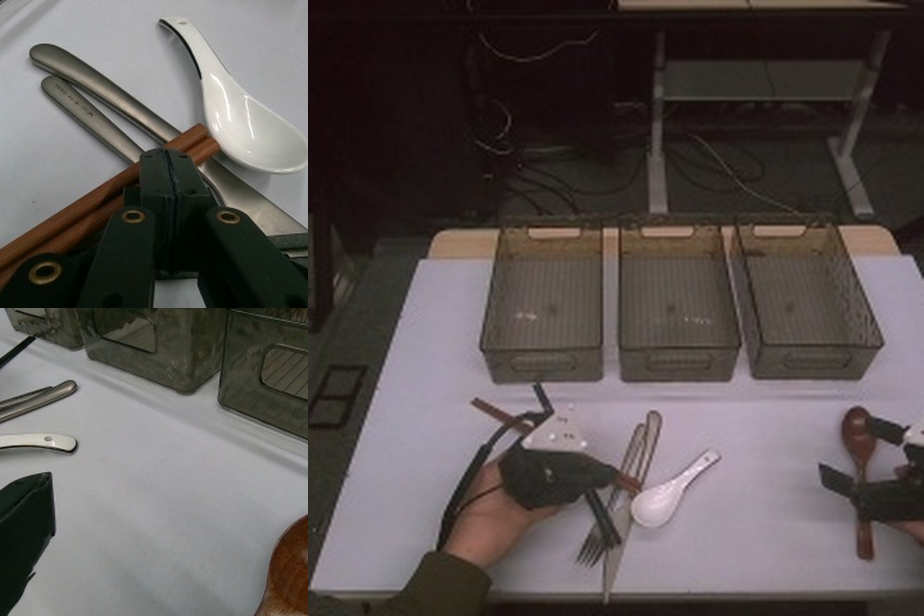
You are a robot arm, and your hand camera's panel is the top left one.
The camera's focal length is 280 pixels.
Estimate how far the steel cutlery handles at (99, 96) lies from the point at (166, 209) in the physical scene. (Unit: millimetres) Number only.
88

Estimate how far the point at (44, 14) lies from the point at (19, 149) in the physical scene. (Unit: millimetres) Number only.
106

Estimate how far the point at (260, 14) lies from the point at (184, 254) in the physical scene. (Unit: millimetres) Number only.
206

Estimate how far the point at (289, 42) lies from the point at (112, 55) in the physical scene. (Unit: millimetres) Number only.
127

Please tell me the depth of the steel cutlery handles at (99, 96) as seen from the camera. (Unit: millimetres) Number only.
145

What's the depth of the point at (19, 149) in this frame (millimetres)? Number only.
127

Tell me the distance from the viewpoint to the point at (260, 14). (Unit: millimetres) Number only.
216

